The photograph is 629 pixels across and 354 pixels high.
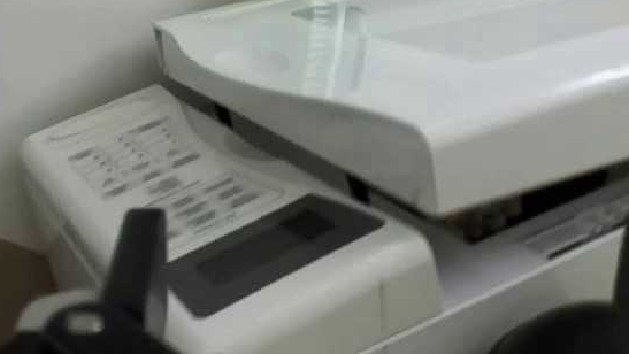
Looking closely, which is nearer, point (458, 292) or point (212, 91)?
point (458, 292)

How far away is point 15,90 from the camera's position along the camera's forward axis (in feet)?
1.701

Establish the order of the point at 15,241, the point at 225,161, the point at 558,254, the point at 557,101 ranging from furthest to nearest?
the point at 15,241
the point at 225,161
the point at 558,254
the point at 557,101

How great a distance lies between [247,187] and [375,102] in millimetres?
83

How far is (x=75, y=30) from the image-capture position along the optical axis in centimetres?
52.6

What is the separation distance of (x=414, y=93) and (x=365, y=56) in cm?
7.2

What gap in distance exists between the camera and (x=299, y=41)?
45.0 cm

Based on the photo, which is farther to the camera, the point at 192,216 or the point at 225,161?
the point at 225,161

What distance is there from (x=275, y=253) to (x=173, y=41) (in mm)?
219

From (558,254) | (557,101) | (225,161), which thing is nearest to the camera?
(557,101)

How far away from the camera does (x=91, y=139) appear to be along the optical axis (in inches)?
19.04

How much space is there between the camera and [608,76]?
13.55 inches

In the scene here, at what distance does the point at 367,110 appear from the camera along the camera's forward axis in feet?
1.082

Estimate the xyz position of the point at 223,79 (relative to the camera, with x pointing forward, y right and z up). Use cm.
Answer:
(42.2, -4.6, 4.9)

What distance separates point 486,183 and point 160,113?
23.8cm

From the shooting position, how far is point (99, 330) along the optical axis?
4.43 inches

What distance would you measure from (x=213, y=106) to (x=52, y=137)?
101mm

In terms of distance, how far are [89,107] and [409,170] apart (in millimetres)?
297

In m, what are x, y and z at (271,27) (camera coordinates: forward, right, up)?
(0.491, -0.026, 0.088)

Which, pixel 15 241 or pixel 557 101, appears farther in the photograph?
pixel 15 241

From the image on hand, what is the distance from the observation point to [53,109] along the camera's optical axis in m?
0.536

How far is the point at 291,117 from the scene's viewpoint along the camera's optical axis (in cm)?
37.7

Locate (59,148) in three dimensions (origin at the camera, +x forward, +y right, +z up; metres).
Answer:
(0.484, -0.150, 0.017)
